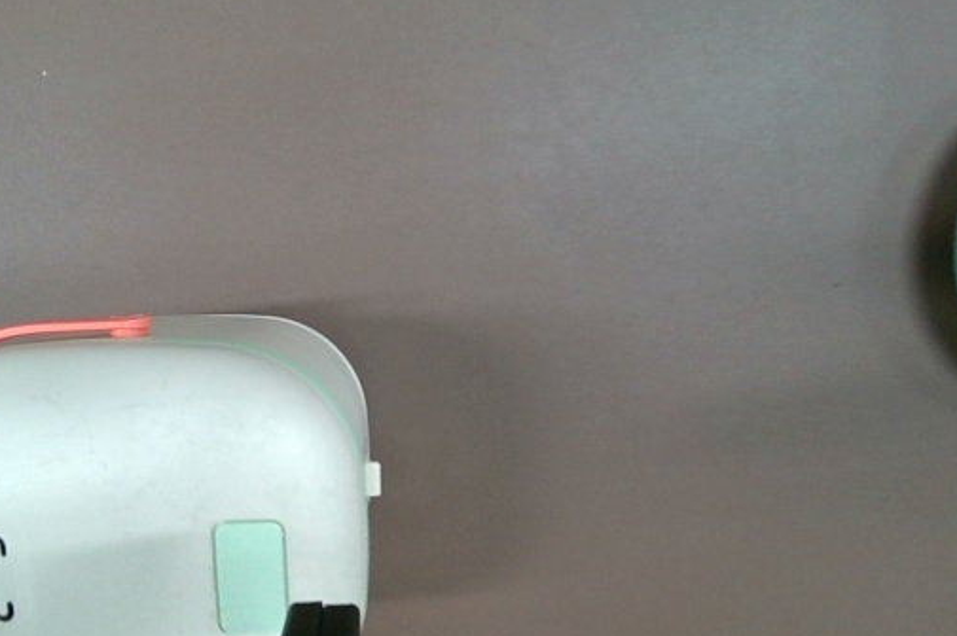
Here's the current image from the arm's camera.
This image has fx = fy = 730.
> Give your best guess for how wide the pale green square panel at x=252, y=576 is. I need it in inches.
1.0 in
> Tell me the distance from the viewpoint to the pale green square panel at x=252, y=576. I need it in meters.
0.276 m
